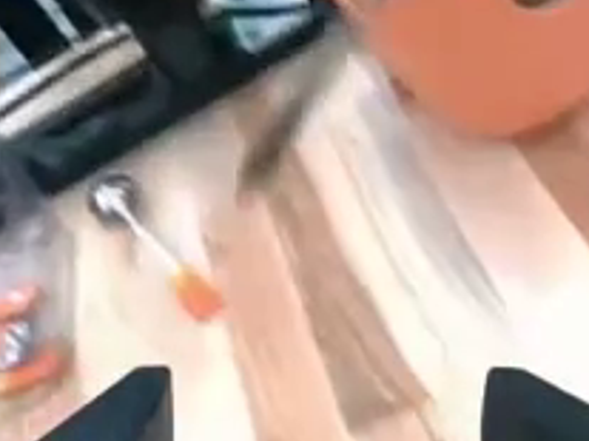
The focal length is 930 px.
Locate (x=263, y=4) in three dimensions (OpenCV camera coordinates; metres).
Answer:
(-0.022, -0.147, 0.633)

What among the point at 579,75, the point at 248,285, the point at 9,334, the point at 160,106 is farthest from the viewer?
the point at 160,106

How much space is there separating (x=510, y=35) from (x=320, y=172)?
6.04 inches

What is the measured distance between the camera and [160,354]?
0.496 meters

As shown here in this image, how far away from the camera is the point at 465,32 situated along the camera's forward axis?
1.354 feet

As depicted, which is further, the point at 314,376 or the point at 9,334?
the point at 9,334

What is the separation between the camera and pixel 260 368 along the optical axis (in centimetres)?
45.8

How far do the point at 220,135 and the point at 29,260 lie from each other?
0.150 meters

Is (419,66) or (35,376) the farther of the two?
(35,376)

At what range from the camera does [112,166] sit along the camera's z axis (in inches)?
25.03

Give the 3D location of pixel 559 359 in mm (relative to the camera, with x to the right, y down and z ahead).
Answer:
(110, 58, 389)

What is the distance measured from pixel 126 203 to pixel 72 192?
63 mm

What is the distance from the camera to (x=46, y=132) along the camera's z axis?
0.662 metres

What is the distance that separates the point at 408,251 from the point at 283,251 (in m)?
0.075

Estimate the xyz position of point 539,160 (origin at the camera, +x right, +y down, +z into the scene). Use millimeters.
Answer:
(121, -29, 466)

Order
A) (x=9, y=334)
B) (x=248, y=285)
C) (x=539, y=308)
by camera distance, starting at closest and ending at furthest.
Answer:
1. (x=539, y=308)
2. (x=248, y=285)
3. (x=9, y=334)

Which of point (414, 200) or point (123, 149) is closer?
point (414, 200)

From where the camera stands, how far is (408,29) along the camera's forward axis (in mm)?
421

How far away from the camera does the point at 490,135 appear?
1.588 feet

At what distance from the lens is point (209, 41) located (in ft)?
2.004

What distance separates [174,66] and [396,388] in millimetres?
292

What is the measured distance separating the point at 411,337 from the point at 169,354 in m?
0.138

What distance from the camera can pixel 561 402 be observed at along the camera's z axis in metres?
0.095
